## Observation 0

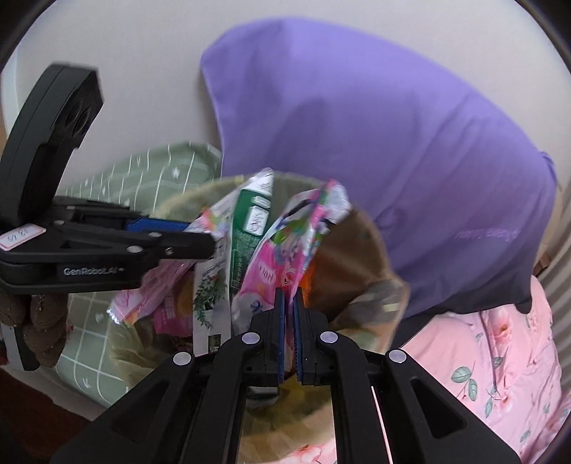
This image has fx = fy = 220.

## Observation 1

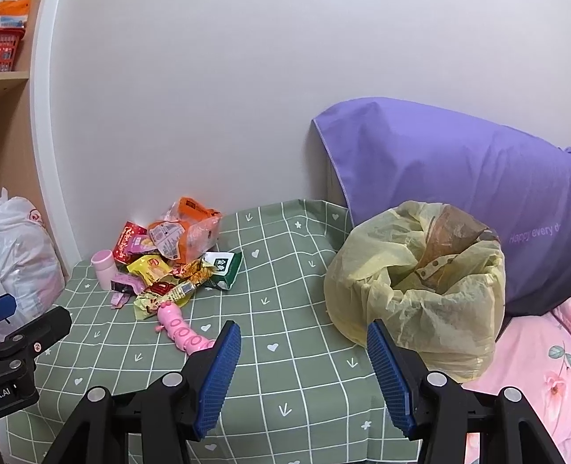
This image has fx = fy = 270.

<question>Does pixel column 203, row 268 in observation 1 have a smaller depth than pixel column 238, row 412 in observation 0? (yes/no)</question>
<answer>no</answer>
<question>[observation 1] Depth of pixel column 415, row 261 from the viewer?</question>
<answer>0.324 m</answer>
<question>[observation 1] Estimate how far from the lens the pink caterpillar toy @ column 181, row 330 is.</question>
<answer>0.331 m</answer>
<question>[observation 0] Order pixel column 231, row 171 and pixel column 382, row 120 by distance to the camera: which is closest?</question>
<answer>pixel column 382, row 120</answer>
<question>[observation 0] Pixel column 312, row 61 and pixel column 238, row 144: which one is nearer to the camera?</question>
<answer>pixel column 312, row 61</answer>
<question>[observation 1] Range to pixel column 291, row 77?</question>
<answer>0.475 m</answer>
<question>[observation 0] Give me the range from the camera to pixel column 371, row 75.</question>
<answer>0.193 m</answer>
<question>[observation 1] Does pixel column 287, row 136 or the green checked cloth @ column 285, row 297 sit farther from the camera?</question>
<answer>pixel column 287, row 136</answer>
